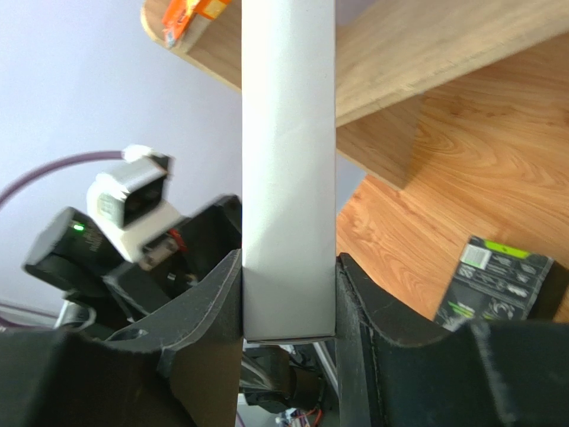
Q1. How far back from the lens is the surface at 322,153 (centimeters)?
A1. Around 12.2 centimeters

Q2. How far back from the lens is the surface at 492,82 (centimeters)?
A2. Around 59.8 centimeters

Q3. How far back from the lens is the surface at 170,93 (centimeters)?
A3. Around 66.0 centimeters

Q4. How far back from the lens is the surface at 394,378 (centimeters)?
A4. Around 5.4 centimeters

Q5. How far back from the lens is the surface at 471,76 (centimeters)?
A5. Around 63.8 centimeters

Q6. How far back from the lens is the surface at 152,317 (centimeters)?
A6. Around 8.1 centimeters

